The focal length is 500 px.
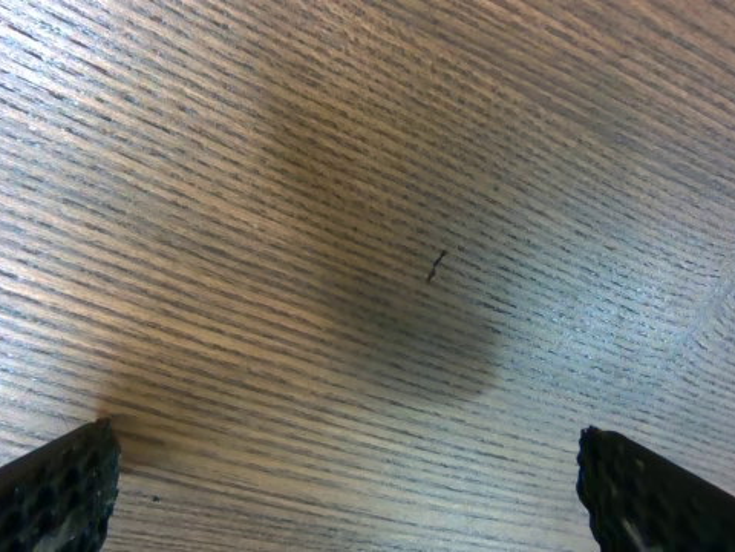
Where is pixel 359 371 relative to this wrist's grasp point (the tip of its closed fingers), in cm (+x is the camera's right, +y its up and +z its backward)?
(0.1, 1.4, -0.9)

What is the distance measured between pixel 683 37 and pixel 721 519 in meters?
0.085

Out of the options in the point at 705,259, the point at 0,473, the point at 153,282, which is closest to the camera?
the point at 0,473

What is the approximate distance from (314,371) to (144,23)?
0.225ft

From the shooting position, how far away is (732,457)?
13.7cm

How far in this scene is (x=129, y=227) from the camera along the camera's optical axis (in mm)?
86

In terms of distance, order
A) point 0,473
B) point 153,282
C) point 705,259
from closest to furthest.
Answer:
point 0,473 → point 153,282 → point 705,259

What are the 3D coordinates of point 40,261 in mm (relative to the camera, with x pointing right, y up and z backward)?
(-57, 3, -84)

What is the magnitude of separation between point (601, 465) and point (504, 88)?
0.073 meters

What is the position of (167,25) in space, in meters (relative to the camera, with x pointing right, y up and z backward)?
(-0.032, 0.040, -0.078)

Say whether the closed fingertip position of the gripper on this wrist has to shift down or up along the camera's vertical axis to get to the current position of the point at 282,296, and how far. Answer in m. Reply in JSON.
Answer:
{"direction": "up", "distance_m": 0.030}

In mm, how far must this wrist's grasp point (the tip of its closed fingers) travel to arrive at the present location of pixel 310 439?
15

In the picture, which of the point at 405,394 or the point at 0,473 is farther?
the point at 405,394

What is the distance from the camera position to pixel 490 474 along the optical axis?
0.121 m

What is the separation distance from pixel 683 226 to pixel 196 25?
0.106 meters

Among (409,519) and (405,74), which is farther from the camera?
(409,519)

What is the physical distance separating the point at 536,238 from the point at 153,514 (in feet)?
0.328

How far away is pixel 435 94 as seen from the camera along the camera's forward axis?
0.090 m

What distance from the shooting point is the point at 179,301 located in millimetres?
92

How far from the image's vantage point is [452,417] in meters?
0.113

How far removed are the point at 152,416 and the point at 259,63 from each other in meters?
0.070

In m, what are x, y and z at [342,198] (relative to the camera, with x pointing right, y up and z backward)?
(-0.005, 0.014, -0.092)

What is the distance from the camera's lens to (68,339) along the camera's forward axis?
0.090 m

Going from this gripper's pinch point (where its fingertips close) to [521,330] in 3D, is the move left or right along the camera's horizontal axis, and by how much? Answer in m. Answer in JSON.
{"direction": "right", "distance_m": 0.037}

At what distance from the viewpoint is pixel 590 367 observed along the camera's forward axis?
0.117 m

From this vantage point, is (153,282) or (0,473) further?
(153,282)

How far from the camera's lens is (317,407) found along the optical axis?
10.5 cm
